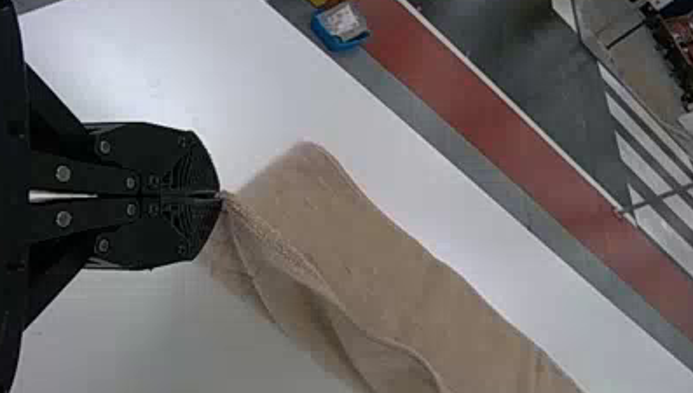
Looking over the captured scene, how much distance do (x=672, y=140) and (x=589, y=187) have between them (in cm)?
409.0

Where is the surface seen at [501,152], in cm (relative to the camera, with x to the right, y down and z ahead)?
(103.1, -29.0, 250.4)

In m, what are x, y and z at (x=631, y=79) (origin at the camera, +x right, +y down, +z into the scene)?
(4.541, -1.869, 5.973)

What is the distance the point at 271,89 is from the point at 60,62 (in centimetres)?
20.2

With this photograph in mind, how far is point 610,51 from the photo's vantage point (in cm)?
606.6

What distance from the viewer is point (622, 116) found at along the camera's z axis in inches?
186.76

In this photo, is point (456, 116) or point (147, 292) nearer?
point (147, 292)

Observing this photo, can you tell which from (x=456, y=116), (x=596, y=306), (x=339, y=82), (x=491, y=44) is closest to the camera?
(x=339, y=82)

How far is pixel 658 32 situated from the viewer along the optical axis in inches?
359.50

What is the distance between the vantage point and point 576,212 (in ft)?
8.922

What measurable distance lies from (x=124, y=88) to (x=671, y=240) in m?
4.714

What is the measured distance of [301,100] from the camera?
0.467 m

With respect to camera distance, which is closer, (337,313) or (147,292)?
(147,292)

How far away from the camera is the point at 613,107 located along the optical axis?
4.746 m

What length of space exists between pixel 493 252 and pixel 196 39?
471mm

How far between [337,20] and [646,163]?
4.323m

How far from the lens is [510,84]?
316.6 cm

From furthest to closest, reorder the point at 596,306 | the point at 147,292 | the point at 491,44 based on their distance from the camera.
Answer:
the point at 491,44 > the point at 596,306 > the point at 147,292

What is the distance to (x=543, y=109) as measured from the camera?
333.2 cm

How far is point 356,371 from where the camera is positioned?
0.340 metres

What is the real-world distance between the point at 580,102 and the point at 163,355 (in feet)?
15.545

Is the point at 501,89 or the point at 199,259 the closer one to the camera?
the point at 199,259

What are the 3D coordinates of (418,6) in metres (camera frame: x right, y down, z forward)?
(0.548, -1.457, 2.876)
